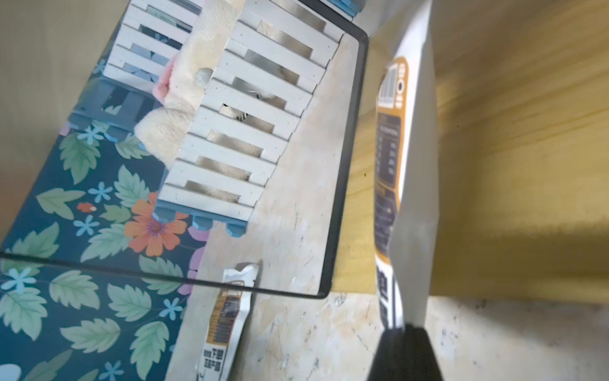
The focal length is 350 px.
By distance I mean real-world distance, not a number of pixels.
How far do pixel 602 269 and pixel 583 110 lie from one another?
5.3 centimetres

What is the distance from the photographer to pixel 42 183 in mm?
678

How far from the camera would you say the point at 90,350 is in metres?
0.68

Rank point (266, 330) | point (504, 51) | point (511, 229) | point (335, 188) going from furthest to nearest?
1. point (266, 330)
2. point (335, 188)
3. point (504, 51)
4. point (511, 229)

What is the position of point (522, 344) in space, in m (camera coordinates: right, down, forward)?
(0.080, 0.053, 0.118)

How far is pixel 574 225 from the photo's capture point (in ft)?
0.34

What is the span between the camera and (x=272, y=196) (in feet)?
1.36

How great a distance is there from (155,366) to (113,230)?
0.23 meters

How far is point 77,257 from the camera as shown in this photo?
68.7cm

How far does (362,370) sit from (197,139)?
295 millimetres

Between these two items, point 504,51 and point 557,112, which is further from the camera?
point 504,51

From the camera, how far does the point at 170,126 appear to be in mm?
485

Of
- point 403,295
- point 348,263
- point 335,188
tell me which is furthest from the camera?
point 335,188

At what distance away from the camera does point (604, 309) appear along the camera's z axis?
0.309 feet

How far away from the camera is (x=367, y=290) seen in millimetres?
211

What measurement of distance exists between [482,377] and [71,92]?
20.5 centimetres

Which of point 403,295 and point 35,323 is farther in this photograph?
point 35,323

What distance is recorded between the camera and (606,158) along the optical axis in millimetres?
96

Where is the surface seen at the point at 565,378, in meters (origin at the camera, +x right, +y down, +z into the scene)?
(0.085, 0.058, 0.103)

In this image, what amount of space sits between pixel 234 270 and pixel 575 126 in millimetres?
370

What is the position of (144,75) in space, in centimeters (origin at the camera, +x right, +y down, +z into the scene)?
(-24.7, -17.7, 63.0)

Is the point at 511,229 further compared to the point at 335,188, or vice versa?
the point at 335,188

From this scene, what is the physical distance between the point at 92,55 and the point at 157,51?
461 mm
